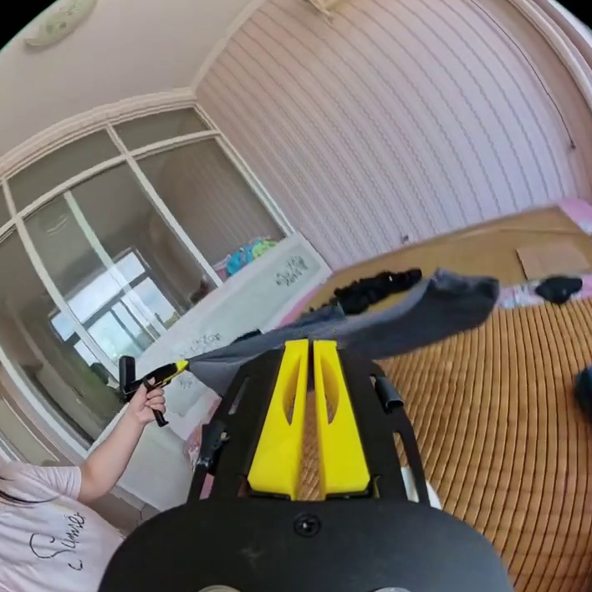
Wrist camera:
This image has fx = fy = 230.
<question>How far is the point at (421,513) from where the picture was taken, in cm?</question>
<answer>about 3.3 cm</answer>
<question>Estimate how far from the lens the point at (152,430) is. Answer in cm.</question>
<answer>about 109.3 cm</answer>
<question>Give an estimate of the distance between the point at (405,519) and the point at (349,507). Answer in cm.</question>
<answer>about 1.4 cm</answer>
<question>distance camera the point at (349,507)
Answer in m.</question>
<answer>about 0.038 m</answer>
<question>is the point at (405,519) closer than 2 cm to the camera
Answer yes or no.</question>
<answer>no</answer>
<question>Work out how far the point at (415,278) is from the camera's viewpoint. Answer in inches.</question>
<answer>about 48.7 in</answer>
